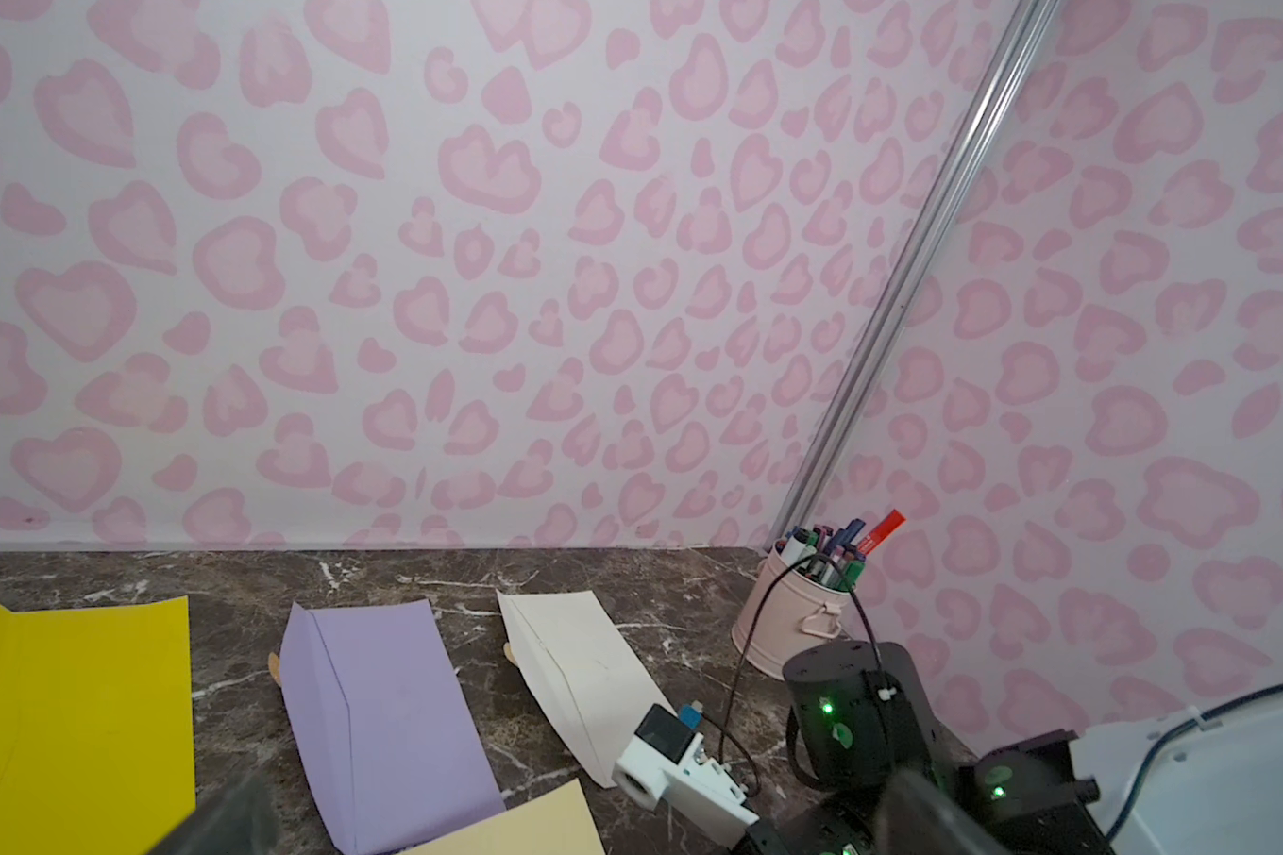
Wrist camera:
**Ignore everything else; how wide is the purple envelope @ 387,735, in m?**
~0.135 m

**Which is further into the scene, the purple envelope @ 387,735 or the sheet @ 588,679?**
the sheet

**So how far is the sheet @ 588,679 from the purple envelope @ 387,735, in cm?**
~19.3 cm

